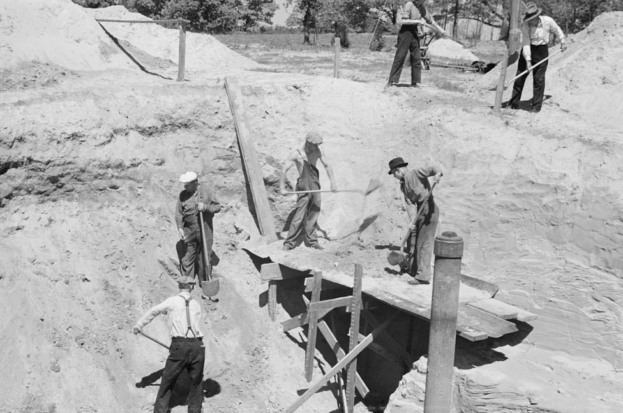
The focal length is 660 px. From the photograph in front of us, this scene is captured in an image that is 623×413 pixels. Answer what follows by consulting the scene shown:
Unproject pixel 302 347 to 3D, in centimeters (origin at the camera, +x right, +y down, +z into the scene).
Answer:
(-14, 212, 994)

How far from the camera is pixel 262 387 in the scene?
9203 mm

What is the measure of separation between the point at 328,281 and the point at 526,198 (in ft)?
9.56

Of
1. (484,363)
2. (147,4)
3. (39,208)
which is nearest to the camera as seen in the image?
(484,363)

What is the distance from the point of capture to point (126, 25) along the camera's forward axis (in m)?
15.2

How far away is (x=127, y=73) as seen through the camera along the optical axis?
39.5 ft

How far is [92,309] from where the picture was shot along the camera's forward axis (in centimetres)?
874

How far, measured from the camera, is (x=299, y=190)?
9938mm

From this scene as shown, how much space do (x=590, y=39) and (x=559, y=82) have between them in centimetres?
119

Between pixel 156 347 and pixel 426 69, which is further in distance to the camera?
pixel 426 69

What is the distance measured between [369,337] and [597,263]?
9.72 feet

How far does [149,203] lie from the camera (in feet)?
32.9

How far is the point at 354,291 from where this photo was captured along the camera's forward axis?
8.59 metres

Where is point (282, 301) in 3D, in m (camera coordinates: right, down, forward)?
(-0.45, 1.48, 10.30)

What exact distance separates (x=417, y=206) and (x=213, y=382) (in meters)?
3.63

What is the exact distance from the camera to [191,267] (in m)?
9.41

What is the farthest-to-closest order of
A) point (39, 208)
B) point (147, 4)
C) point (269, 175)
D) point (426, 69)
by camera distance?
point (147, 4) → point (426, 69) → point (269, 175) → point (39, 208)

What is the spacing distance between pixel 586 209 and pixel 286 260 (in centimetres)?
415

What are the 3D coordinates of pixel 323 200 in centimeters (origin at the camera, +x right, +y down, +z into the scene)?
(21, -11, 1091)

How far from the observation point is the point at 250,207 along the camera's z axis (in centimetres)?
1088

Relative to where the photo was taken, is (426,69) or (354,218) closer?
(354,218)

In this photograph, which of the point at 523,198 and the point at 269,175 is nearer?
the point at 523,198

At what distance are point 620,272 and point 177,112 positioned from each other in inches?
270
